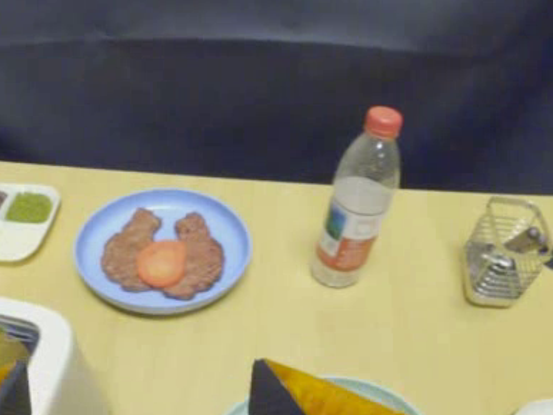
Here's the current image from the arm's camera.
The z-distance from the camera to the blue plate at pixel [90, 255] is 0.506 metres.
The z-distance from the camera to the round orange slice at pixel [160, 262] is 0.495 metres.
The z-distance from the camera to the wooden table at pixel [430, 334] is 0.478 metres.
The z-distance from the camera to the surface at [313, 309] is 0.501 metres.
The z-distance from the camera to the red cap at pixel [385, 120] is 0.398 metres.
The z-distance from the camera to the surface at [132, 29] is 0.632 metres.
